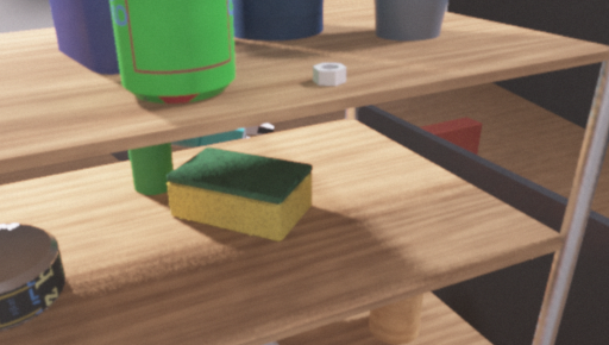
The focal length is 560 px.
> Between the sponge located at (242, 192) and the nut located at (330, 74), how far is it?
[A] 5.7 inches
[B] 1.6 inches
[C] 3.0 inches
[A]
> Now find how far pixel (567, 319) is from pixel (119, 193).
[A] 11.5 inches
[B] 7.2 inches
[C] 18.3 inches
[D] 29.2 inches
[D]
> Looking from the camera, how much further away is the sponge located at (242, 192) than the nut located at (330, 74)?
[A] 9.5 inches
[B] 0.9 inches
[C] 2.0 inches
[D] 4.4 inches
[D]
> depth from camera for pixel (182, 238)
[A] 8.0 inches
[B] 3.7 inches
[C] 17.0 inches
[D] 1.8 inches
[C]
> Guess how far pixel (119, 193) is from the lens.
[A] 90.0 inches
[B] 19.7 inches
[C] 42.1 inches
[B]
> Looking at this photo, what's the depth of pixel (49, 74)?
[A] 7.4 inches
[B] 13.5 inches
[B]
